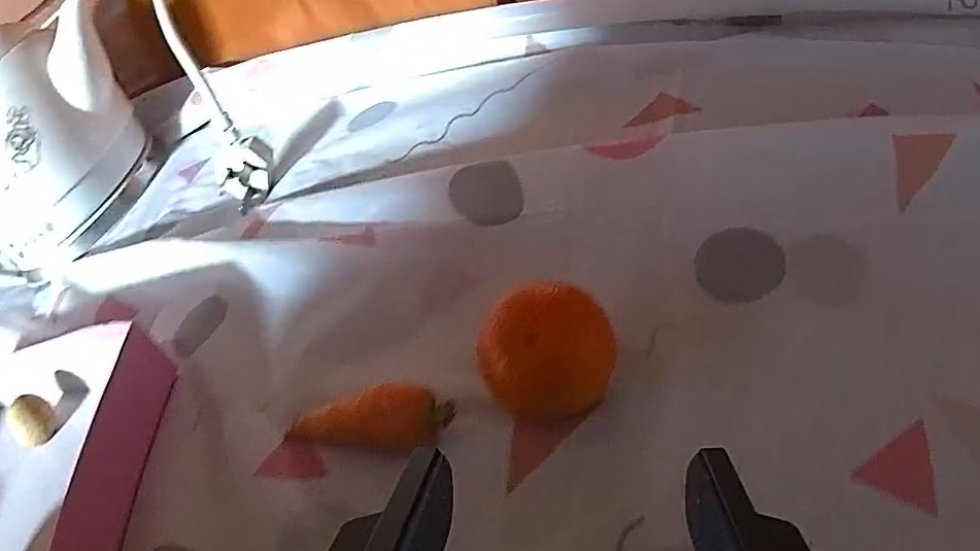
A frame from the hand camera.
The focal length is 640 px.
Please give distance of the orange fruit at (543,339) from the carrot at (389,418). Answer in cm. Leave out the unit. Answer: 5.2
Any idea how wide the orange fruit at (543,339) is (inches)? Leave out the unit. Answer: 1.5
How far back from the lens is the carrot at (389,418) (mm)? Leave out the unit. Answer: 177
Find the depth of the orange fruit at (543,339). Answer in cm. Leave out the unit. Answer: 16.6
